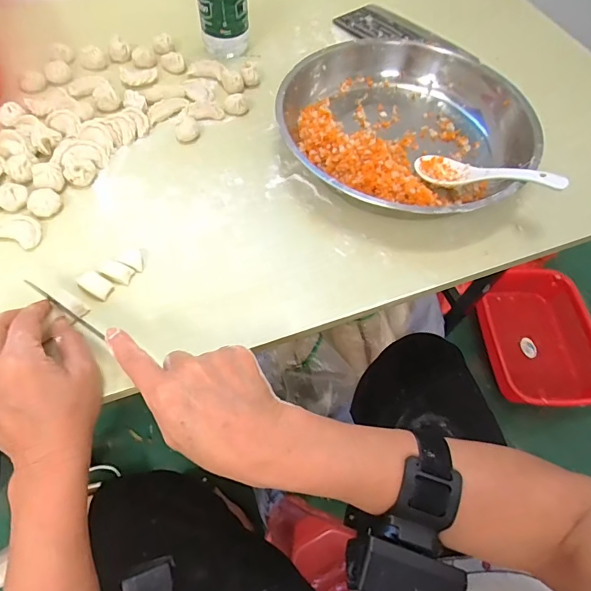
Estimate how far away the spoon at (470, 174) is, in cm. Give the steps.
Edges: (413, 166), (564, 189)
Physical size across the line of sight ~ 15.0 cm
Size in the image = sqrt((564 - 413)**2 + (189 - 166)**2) = 153 px
Focal length ~ 410 px
Depth = focal length * physical size / size in the image = 410 * 15.0 / 153 = 40.2 cm
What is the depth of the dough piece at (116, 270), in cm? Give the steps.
Edges: (100, 264), (130, 281)
Physical size across the line of sight ~ 3.0 cm
Size in the image = sqrt((130 - 100)**2 + (281 - 264)**2) = 34 px
Depth = focal length * physical size / size in the image = 410 * 3.0 / 34 = 36.2 cm
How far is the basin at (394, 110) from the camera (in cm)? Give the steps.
Edges: (277, 90), (542, 158)
Physical size across the line of sight ~ 29.3 cm
Size in the image = sqrt((542 - 277)**2 + (158 - 90)**2) = 274 px
Depth = focal length * physical size / size in the image = 410 * 29.3 / 274 = 43.8 cm
